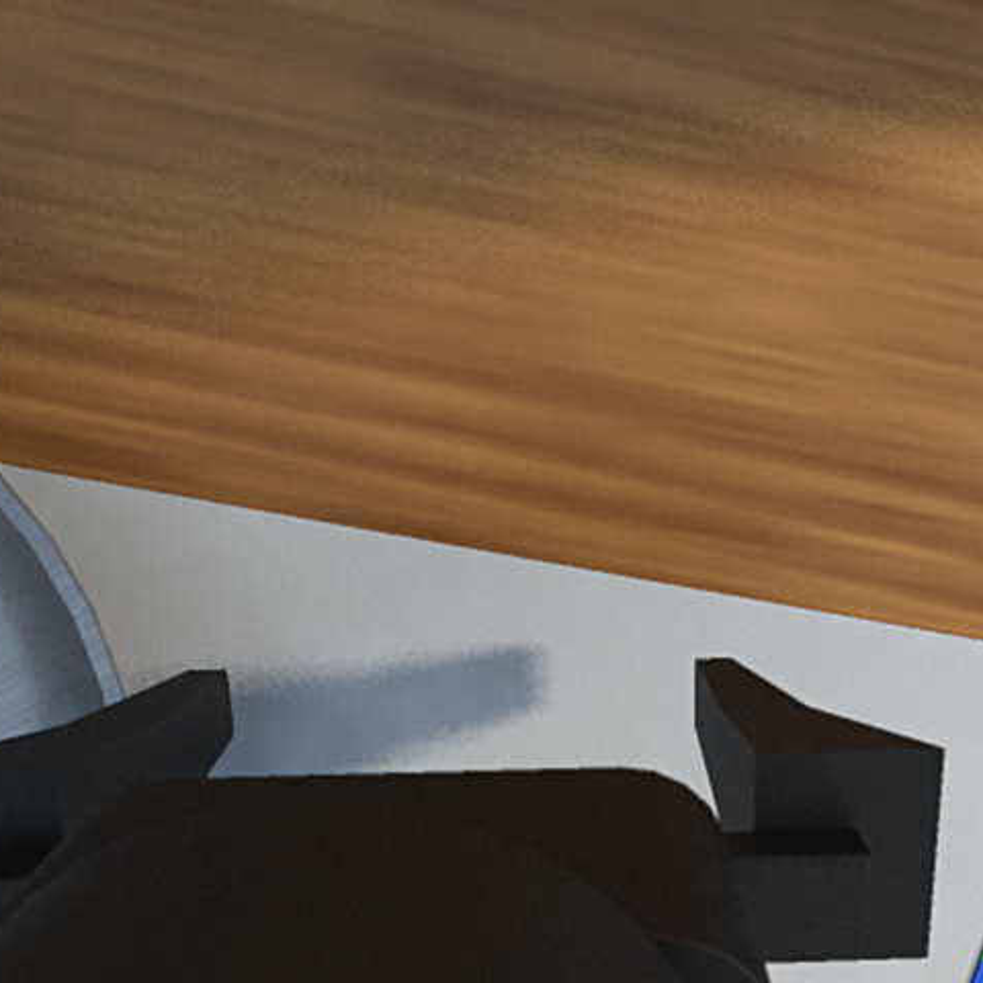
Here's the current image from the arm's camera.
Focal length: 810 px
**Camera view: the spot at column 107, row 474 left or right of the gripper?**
left

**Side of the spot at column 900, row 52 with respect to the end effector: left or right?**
right

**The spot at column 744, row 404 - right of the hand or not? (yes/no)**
Yes

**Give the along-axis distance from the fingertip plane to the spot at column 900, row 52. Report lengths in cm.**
2.6

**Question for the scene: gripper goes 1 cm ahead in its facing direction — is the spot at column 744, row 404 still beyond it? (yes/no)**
Yes

